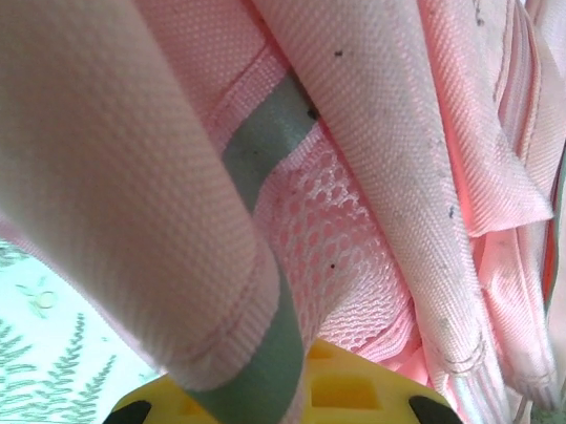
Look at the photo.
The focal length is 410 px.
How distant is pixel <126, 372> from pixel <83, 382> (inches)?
0.8 in.

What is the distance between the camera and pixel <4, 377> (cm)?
16.3 cm.

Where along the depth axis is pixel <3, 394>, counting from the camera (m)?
0.163 m.

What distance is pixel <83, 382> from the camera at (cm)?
18.5 cm.

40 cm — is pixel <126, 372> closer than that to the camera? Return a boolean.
True

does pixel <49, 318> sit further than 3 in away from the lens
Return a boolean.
True

